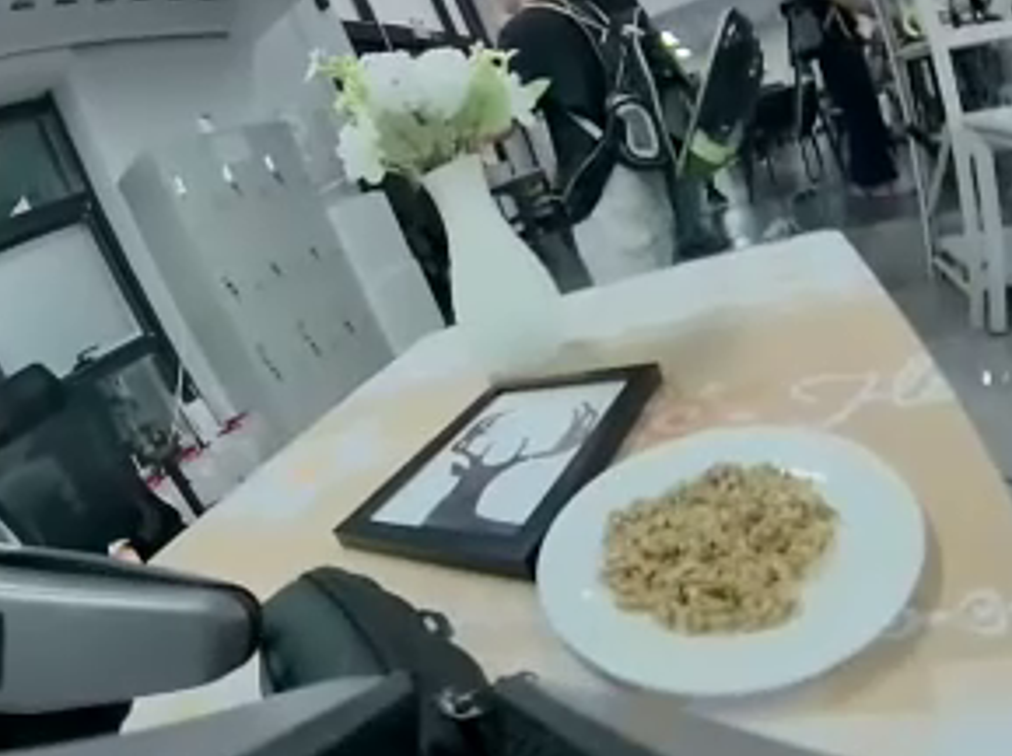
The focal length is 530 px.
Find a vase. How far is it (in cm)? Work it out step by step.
Pixel: (506, 292)
Edge pixels: (453, 288), (531, 249)
Apparent size = sqrt((531 - 453)**2 + (288 - 249)**2) = 87 px
Physical size ~ 8.0 cm
Depth = focal length * physical size / apparent size = 530 * 8.0 / 87 = 48.7 cm
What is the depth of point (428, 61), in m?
0.364
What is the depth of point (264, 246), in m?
2.492
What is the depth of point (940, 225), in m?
1.794
